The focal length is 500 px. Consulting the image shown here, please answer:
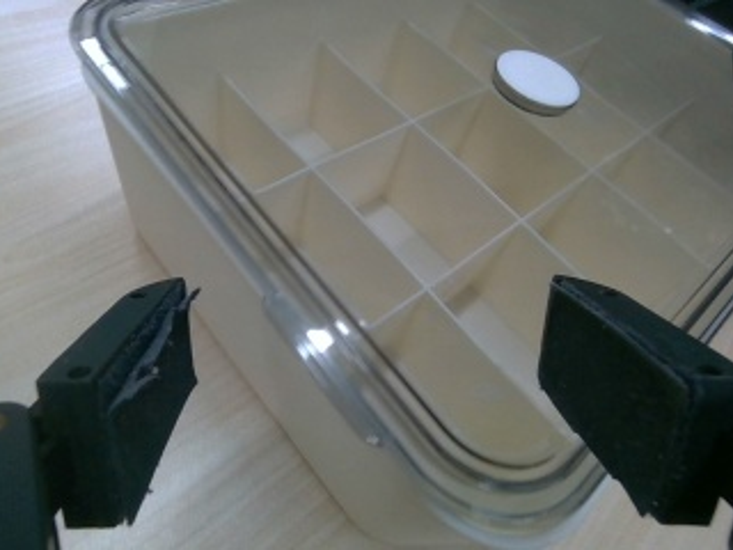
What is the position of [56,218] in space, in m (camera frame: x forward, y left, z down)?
(0.200, 0.133, -0.024)

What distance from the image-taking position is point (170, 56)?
18.1cm

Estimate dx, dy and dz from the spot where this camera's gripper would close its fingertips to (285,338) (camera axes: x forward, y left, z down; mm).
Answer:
(4, 18, 8)

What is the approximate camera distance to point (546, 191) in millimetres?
251

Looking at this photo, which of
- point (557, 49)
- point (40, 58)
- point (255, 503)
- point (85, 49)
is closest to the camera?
point (85, 49)

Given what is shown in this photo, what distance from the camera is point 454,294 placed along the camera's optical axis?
0.222m

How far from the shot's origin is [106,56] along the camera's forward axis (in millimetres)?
142

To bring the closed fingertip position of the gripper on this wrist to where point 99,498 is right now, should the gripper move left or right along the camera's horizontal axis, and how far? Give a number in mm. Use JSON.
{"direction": "left", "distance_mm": 35}

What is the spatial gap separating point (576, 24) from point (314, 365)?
11.91 inches

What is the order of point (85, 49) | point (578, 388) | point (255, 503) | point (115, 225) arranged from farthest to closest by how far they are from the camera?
point (115, 225) → point (255, 503) → point (85, 49) → point (578, 388)

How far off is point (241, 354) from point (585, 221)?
0.172m

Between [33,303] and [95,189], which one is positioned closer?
[33,303]

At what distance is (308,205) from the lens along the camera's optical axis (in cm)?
19.8

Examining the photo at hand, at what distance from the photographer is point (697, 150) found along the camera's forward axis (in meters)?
0.296

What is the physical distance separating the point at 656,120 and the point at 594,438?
282 millimetres

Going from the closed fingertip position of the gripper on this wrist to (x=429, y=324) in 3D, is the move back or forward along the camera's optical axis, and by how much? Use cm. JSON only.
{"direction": "forward", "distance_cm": 6.3}

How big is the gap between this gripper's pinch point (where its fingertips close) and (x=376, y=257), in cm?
6.9

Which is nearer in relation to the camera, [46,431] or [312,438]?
[46,431]

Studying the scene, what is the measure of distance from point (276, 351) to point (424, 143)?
12.1 centimetres

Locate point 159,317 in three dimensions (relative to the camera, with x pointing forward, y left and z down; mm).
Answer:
(81, 35, 7)

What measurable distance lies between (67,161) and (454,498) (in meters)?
0.217

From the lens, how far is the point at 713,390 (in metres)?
0.067

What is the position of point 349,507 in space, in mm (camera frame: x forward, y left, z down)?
(161, 6, 76)

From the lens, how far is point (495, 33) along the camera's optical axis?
297 mm

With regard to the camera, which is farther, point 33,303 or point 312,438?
point 33,303

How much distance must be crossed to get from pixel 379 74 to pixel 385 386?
21.9 centimetres

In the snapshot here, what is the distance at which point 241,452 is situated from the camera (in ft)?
0.565
